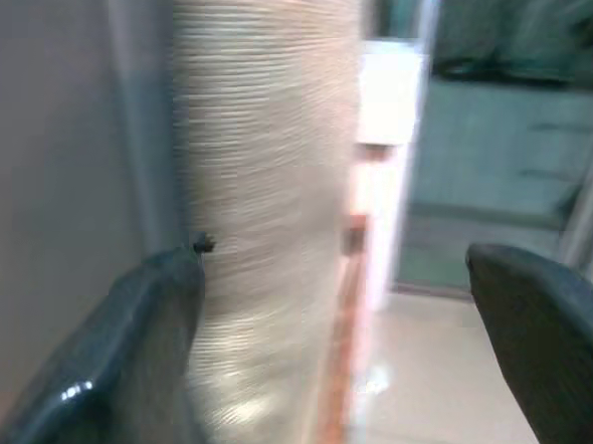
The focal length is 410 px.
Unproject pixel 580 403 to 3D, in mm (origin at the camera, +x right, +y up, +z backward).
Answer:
(43, -28, -62)

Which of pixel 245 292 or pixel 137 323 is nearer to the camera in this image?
pixel 137 323

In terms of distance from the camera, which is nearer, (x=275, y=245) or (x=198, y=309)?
(x=198, y=309)

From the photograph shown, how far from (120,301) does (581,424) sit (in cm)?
7.4

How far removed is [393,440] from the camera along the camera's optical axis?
0.91 metres

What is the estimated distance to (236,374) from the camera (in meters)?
0.12

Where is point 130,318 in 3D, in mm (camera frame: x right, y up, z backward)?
(-25, -15, -63)

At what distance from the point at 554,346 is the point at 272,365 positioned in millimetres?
87

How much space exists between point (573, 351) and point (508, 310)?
18mm

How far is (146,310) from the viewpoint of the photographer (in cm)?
6.8

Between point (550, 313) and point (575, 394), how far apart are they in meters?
0.01

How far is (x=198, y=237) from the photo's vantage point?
10.3cm

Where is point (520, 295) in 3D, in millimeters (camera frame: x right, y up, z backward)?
(42, -14, -76)

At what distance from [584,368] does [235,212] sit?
0.248ft

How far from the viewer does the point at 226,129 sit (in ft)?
0.32

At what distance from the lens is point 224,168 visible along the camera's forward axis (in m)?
0.10

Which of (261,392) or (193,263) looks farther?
(261,392)

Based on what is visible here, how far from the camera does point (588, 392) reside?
6.0cm

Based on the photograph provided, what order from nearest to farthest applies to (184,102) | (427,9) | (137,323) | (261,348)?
(137,323), (184,102), (261,348), (427,9)

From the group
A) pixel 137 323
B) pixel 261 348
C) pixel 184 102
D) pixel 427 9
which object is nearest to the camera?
pixel 137 323

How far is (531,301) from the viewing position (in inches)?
2.86

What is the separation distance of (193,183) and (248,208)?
0.75 inches

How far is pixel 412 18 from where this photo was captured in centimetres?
93.9
